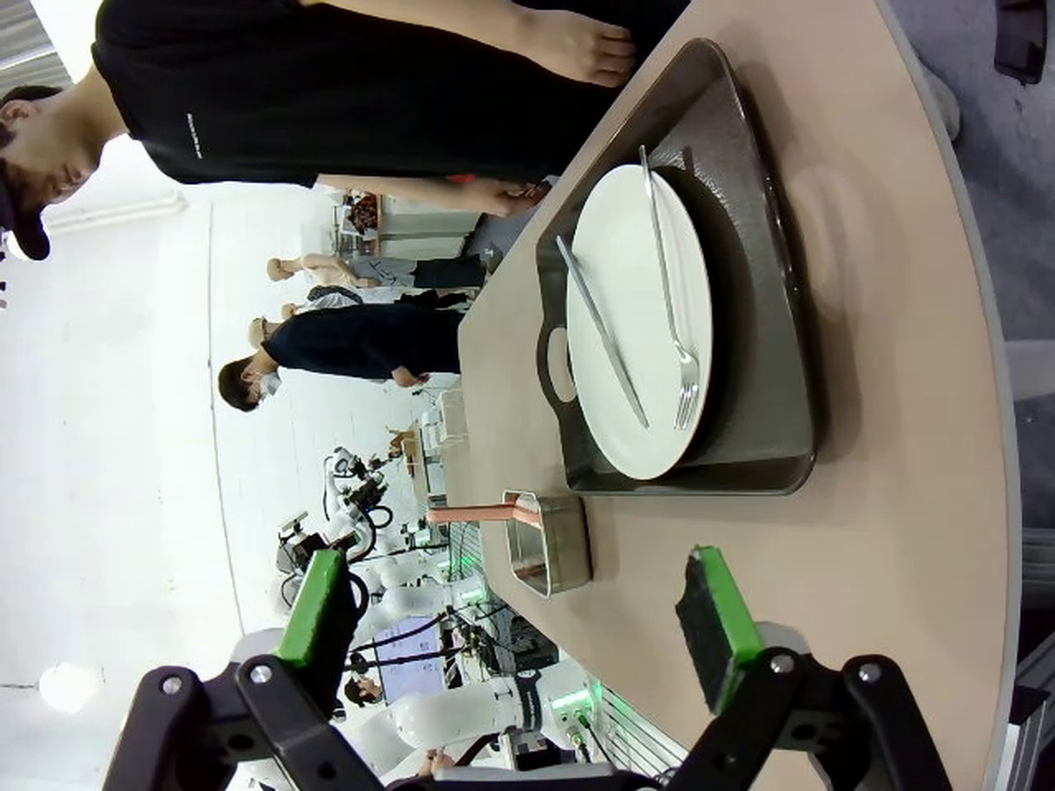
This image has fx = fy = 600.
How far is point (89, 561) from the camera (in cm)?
369.3
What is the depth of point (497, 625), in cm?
219.9
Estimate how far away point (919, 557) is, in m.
0.248
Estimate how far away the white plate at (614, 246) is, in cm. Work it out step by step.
True size ≈ 25.4 cm
Edges: (639, 167), (639, 478)
Apparent size = 478 − 167 = 311 px
Depth = focal length × true size ÷ apparent size = 600 × 25.4 ÷ 311 = 49.0 cm
